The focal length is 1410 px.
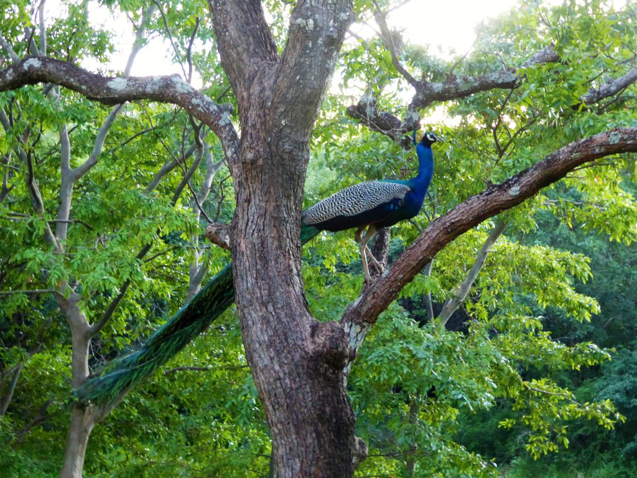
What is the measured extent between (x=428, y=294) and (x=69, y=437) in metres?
4.40

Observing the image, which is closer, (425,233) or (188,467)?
(425,233)

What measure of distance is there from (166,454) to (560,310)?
58.3 feet

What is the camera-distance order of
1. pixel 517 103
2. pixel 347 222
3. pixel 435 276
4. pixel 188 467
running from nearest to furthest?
pixel 347 222, pixel 517 103, pixel 188 467, pixel 435 276

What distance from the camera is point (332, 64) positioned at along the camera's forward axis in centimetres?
703

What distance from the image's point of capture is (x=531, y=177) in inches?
251

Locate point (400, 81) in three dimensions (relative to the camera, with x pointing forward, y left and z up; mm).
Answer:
(15266, -884, 1697)

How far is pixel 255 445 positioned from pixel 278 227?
776 cm

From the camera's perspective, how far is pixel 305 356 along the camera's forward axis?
20.4 ft

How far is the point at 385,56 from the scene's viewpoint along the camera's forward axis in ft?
36.7

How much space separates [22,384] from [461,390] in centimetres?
659

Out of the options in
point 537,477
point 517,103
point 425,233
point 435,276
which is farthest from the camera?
point 537,477

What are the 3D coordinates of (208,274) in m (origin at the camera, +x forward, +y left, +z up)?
(16.47, 1.29, -0.42)

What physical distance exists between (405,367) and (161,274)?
5516 mm

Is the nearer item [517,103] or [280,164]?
[280,164]

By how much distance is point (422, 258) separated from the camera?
21.0 feet

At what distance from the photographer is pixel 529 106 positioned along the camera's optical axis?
1238 cm

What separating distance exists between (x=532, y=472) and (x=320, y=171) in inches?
923

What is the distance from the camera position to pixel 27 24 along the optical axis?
13031mm

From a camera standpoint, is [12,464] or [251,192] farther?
[12,464]

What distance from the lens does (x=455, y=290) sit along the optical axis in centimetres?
1694

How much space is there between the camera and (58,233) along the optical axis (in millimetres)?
13875

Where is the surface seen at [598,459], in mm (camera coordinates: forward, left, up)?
(29719, -5894, -4638)
